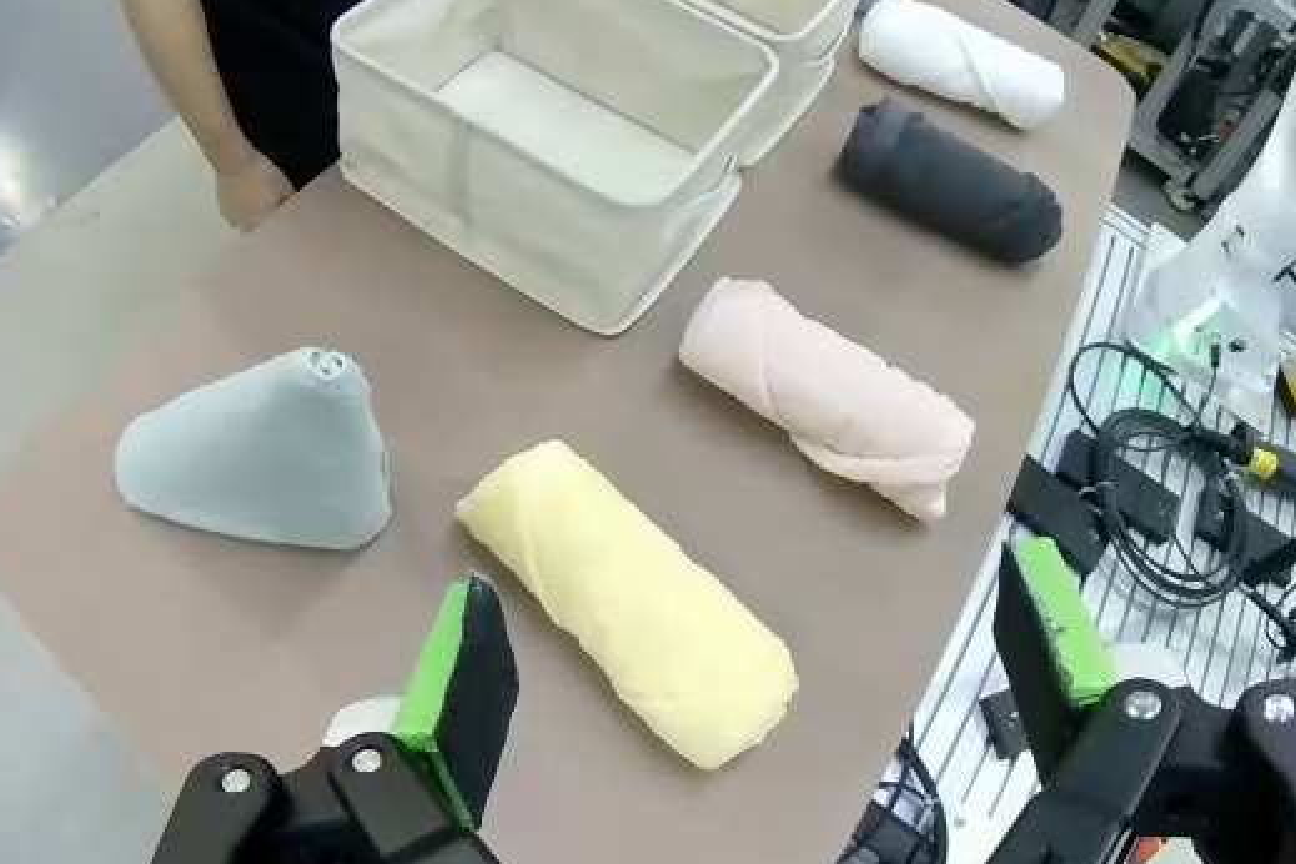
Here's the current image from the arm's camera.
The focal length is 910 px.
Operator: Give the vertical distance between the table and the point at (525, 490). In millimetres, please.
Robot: 69 mm.
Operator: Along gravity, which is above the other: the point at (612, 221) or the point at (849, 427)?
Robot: The point at (612, 221).
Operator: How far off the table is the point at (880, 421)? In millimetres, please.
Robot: 66 mm.
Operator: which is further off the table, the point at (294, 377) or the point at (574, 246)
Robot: The point at (294, 377).
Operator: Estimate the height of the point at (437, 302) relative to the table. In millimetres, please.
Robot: 0 mm.
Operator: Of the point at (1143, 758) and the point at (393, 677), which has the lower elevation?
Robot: The point at (393, 677).
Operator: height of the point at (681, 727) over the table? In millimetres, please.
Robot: 53 mm.
